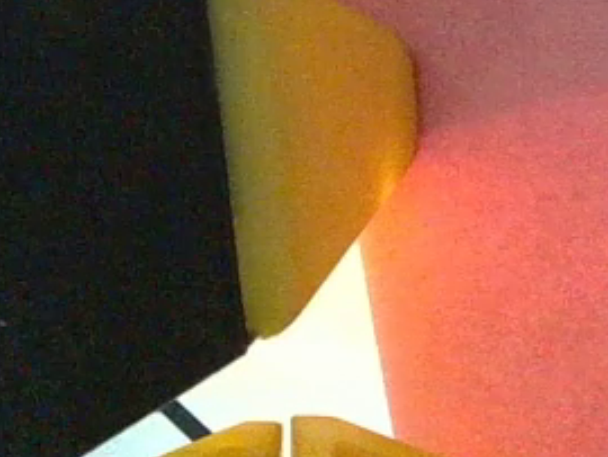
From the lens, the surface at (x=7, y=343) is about 6.9 centimeters away.
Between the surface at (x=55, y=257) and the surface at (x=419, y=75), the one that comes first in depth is the surface at (x=55, y=257).
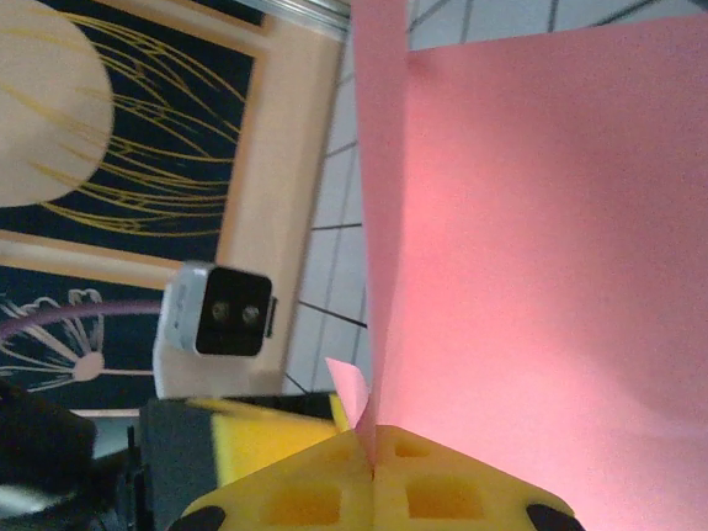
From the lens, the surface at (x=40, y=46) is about 60.6 centimeters away.
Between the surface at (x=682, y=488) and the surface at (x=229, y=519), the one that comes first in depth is the surface at (x=229, y=519).
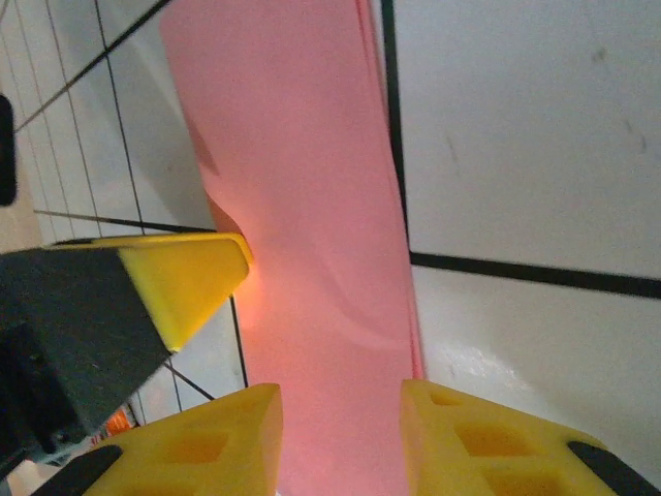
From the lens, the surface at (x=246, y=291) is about 17.8 centimeters away.
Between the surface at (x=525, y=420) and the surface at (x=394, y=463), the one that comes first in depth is the surface at (x=525, y=420).
